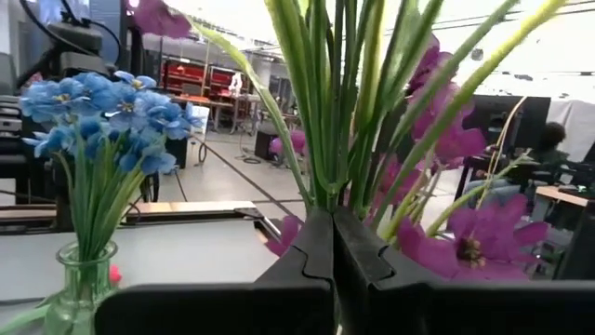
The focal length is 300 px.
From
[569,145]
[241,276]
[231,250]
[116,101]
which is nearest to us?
[116,101]

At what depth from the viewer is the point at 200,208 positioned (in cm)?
74.7

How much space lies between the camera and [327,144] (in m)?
0.113

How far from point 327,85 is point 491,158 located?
3094 mm

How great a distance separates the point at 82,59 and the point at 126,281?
1.075ft

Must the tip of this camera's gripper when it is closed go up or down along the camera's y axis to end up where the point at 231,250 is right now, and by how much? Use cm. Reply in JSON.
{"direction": "down", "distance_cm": 14.4}

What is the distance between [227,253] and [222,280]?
0.281 feet

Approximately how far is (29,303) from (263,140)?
16.303 feet

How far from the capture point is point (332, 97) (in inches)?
4.29

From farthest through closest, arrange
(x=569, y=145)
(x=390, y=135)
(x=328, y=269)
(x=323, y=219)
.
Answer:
(x=569, y=145)
(x=390, y=135)
(x=323, y=219)
(x=328, y=269)

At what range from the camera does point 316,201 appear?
0.399 feet

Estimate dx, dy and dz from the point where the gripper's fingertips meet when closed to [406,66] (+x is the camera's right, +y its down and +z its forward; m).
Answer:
(0.028, -0.057, 0.002)

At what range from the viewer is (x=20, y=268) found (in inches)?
17.61

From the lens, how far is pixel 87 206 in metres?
0.276

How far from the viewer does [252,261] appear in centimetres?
58.3

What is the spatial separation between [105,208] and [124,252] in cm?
30.6

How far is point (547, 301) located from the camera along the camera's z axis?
3.4 cm

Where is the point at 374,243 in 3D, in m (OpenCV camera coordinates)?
(0.018, 0.018, 0.075)

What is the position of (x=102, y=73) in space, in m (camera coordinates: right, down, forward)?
(-0.248, -0.120, 0.370)

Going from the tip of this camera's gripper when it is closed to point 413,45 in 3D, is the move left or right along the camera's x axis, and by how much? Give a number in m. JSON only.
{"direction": "right", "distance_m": 0.030}

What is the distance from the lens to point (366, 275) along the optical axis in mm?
63

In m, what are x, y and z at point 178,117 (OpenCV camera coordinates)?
(-0.110, -0.046, 0.266)

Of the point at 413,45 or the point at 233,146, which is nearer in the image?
the point at 413,45

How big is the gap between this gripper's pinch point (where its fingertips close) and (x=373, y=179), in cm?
2.6

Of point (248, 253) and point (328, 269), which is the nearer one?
point (328, 269)

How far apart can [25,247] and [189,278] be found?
0.277m

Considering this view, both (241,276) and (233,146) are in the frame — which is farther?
(233,146)
